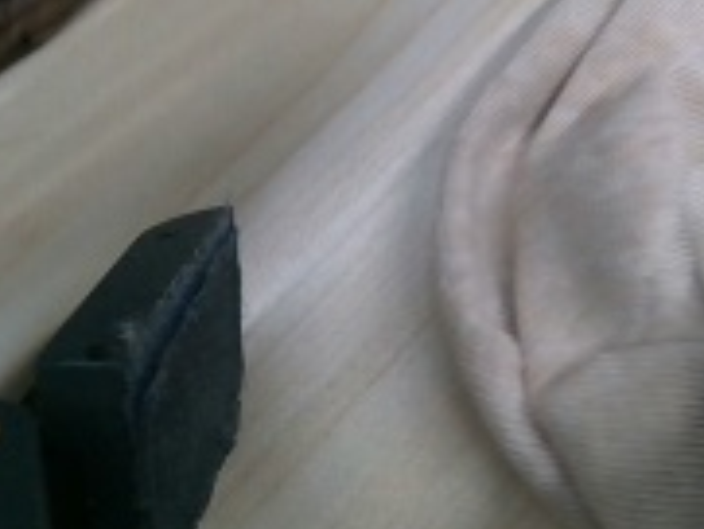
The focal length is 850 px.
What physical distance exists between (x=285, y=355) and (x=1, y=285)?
0.130 ft

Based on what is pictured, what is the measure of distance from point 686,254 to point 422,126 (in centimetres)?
4.8

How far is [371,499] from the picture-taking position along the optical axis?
4.23 inches

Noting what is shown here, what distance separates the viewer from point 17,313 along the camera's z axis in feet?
0.381

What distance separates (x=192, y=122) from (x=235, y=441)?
48 mm

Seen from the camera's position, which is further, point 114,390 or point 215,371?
point 215,371

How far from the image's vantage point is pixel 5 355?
0.114m

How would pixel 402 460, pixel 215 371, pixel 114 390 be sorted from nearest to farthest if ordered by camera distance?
1. pixel 114 390
2. pixel 215 371
3. pixel 402 460

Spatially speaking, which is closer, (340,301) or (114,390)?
(114,390)

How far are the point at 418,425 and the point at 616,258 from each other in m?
0.035

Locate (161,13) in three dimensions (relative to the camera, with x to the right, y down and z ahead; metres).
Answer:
(-0.030, -0.040, 0.134)

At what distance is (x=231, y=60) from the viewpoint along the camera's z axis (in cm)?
13.1

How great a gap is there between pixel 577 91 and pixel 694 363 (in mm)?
40

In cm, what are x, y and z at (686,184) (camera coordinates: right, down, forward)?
(4.0, -0.9, 9.8)

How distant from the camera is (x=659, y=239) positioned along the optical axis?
0.093 metres

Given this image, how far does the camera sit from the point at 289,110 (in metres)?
0.128

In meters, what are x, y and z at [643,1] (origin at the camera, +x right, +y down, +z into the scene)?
(0.041, -0.037, 0.115)

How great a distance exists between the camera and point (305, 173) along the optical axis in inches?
4.89

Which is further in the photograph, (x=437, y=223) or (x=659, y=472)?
(x=437, y=223)

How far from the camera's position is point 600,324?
93mm

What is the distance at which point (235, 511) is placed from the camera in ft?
0.351

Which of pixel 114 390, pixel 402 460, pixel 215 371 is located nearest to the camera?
pixel 114 390
